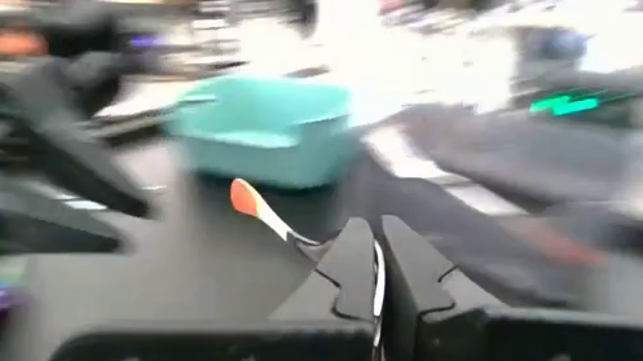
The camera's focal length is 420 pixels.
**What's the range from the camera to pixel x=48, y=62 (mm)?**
196 millimeters

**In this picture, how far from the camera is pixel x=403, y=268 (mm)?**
76 millimeters

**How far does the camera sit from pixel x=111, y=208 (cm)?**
17.7 centimeters

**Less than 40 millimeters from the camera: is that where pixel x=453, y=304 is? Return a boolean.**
false

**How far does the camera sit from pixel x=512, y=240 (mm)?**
272 millimeters

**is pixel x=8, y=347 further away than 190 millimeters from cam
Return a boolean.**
true

